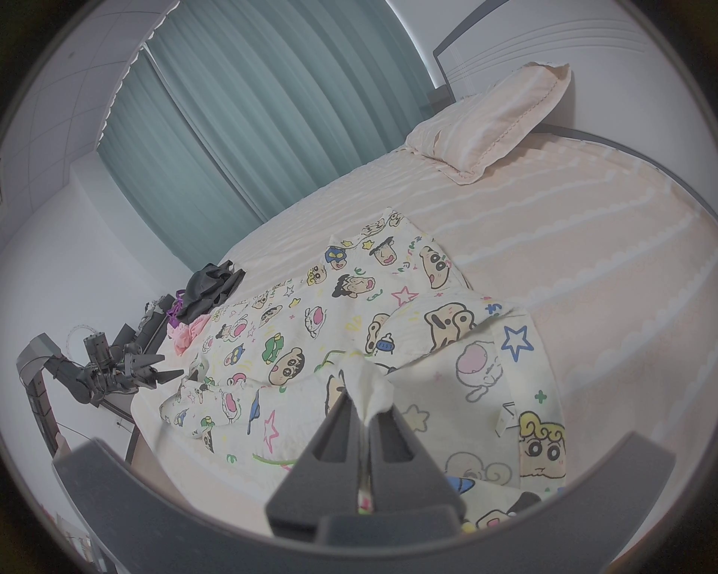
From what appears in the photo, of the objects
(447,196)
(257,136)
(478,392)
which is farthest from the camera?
(257,136)

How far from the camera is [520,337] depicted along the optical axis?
0.107 meters

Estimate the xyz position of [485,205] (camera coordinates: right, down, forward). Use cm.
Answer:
(19.6, -12.6, 25.2)

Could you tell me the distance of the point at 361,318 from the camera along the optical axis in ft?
0.717

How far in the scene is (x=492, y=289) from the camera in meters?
0.162

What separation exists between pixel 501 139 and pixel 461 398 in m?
0.487

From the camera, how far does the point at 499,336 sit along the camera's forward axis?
12.3 cm

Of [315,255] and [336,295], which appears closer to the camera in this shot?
[336,295]

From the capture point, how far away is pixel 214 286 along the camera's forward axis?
601 millimetres

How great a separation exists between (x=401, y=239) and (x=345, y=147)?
138.1cm

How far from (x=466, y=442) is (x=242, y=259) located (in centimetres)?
101.1

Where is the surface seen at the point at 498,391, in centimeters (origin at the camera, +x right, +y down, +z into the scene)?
(9.5, 7.1, 10.3)

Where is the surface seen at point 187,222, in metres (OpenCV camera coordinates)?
(-1.927, -0.730, 1.681)

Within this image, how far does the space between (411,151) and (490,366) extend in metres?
0.823

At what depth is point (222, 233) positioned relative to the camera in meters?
1.782

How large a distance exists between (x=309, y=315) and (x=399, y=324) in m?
0.144

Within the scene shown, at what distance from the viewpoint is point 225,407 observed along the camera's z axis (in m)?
0.184

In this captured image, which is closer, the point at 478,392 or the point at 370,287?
the point at 478,392

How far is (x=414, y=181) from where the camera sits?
1.409 ft

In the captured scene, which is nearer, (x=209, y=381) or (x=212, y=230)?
(x=209, y=381)

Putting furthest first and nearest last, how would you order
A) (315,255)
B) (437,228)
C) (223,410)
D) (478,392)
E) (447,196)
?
(315,255) → (447,196) → (437,228) → (223,410) → (478,392)

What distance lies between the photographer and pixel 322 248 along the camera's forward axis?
0.414 metres

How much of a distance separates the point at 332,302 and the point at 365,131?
1453mm
